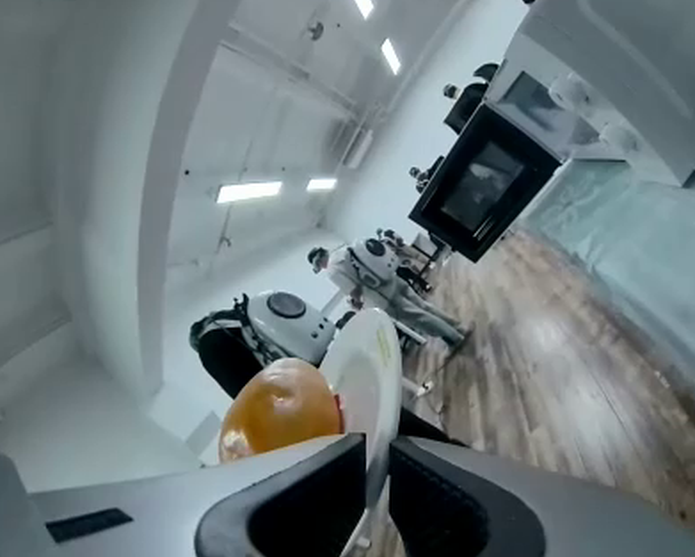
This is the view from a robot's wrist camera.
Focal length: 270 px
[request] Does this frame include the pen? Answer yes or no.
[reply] no
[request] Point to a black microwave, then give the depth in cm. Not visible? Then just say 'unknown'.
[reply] 487,184, 62 centimeters
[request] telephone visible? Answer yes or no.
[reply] no
